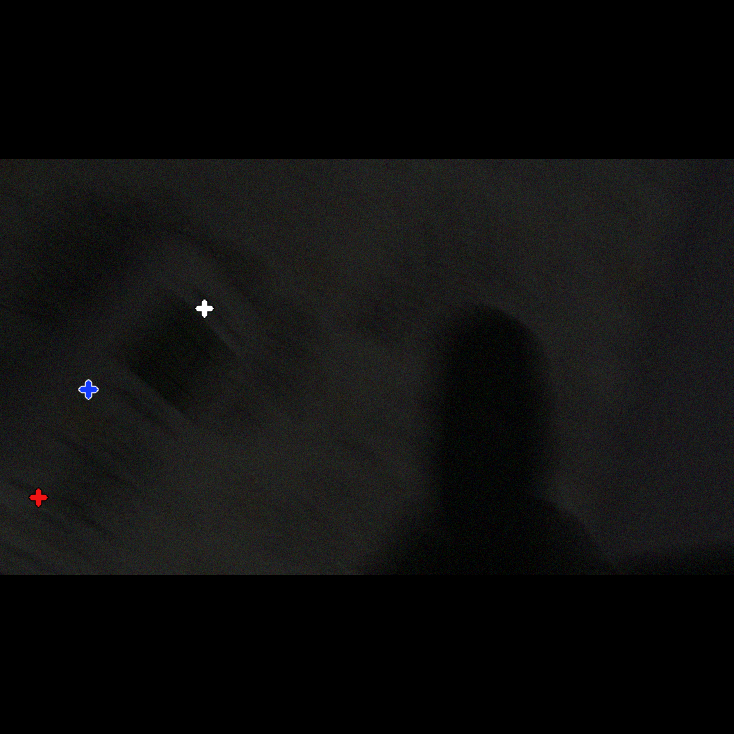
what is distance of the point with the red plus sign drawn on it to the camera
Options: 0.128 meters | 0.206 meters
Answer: 0.206 meters
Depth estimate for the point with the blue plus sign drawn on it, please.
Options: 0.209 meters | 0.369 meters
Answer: 0.209 meters
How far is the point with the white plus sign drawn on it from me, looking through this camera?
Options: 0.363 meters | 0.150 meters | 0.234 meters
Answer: 0.234 meters
